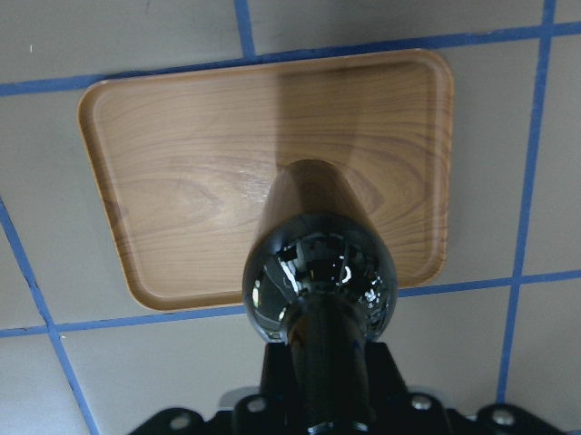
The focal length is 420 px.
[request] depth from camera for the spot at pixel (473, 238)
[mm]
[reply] 418 mm.
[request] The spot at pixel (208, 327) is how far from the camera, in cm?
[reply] 44.7 cm.
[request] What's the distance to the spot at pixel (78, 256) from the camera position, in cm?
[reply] 40.6 cm.
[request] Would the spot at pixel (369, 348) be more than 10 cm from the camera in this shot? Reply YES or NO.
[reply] YES.
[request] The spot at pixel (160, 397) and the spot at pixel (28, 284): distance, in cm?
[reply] 19.0 cm.
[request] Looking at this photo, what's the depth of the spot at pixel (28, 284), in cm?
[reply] 41.6 cm.
